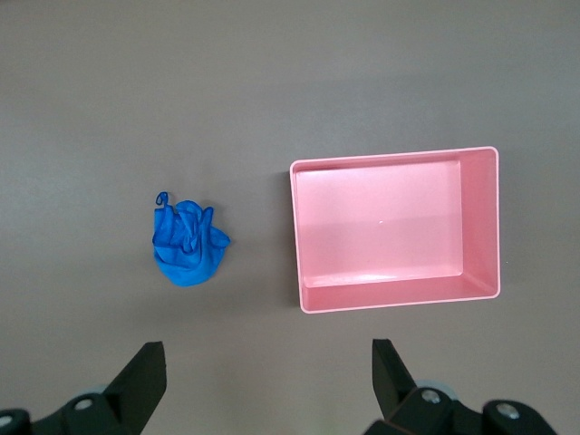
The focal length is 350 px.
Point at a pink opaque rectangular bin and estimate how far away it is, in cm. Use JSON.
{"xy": [394, 299], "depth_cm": 57.4}
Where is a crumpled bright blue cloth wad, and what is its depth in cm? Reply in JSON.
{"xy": [188, 243], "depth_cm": 60.5}
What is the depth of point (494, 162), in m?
0.535
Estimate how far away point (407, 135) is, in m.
0.620
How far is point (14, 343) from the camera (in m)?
0.656
